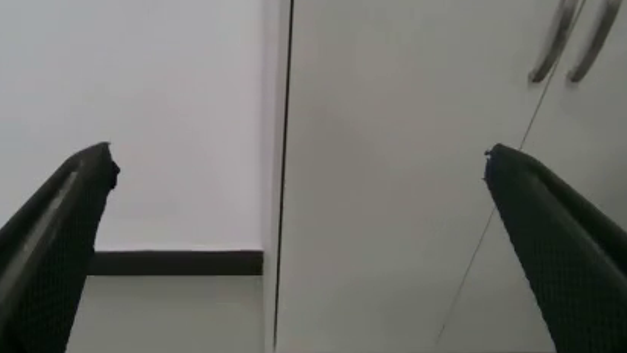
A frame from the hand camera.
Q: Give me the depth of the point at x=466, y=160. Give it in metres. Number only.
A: 0.582
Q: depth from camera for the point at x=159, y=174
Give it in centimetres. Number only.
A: 90.9
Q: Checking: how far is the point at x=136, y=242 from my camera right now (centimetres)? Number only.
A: 101.1
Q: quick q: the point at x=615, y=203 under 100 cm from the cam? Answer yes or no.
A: yes
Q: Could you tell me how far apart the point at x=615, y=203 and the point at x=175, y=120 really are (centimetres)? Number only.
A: 65.4
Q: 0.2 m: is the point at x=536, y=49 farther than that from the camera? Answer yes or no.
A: yes
